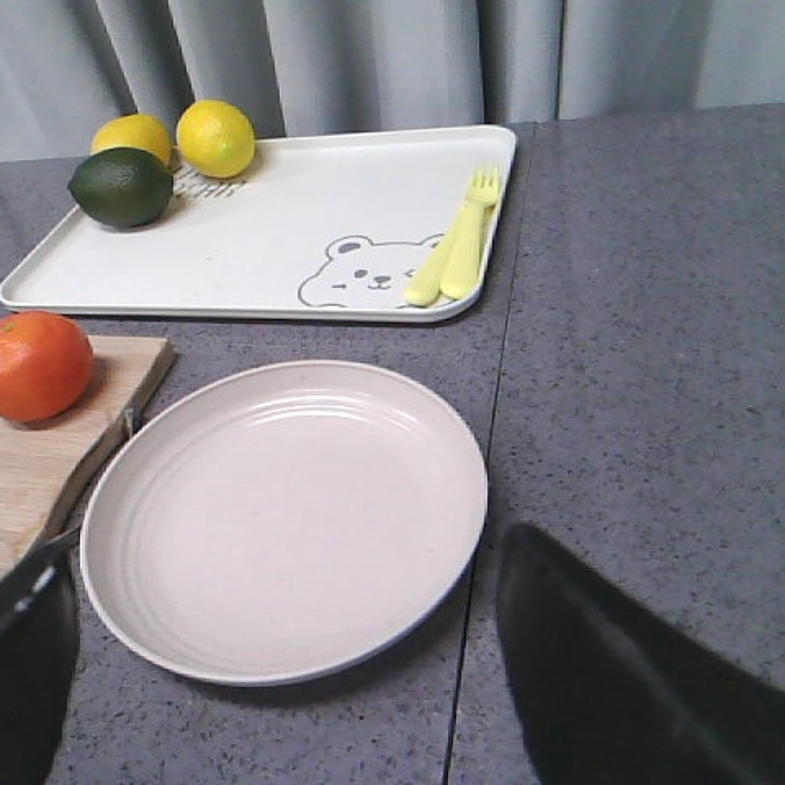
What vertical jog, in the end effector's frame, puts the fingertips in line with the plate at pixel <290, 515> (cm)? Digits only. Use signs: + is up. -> -13.8
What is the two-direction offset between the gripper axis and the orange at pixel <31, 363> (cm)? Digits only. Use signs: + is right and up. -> [-14.6, -8.5]
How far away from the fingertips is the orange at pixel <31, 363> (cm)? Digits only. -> 37.3
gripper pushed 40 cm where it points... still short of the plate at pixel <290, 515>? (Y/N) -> N.
